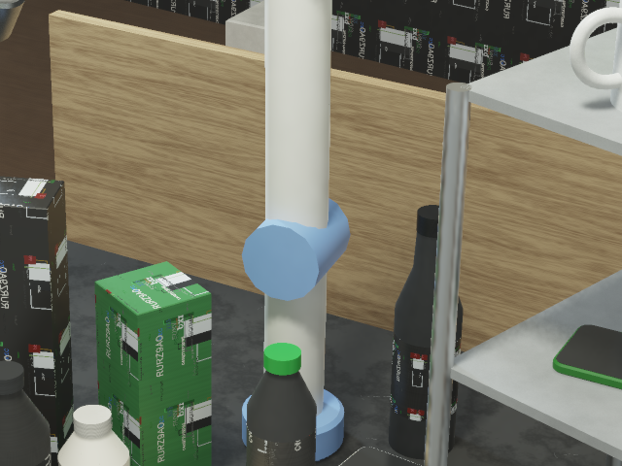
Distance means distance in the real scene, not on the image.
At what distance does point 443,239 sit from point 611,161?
0.573 m

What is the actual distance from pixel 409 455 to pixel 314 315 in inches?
6.47

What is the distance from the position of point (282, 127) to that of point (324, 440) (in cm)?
29.6

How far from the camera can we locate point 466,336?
195.9cm

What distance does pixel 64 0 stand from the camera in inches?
205.86

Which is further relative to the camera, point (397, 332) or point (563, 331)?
point (397, 332)

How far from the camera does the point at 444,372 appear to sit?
51.55 inches

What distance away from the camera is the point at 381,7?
15.601ft

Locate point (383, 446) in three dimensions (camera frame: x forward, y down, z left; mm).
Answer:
(1631, 193, -66)

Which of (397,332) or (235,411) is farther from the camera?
(235,411)

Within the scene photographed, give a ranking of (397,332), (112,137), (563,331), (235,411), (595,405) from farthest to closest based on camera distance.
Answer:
(112,137) > (235,411) > (397,332) > (563,331) > (595,405)

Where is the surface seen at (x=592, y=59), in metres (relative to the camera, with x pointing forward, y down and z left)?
(1.277, -0.123, -0.200)

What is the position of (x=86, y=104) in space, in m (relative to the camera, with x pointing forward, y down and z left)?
(2.099, -0.150, 0.262)

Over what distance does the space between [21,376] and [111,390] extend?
14.2 cm

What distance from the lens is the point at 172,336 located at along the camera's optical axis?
1467mm

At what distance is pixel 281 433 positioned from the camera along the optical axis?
1443mm

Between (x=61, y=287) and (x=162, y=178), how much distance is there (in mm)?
629

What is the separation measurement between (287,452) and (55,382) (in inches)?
7.79

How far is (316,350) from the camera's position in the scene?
1576mm

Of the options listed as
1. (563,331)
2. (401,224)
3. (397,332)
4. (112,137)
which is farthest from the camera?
(112,137)

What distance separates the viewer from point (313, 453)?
147.3 cm

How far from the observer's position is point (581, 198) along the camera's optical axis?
1825mm

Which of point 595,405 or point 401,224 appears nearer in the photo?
point 595,405
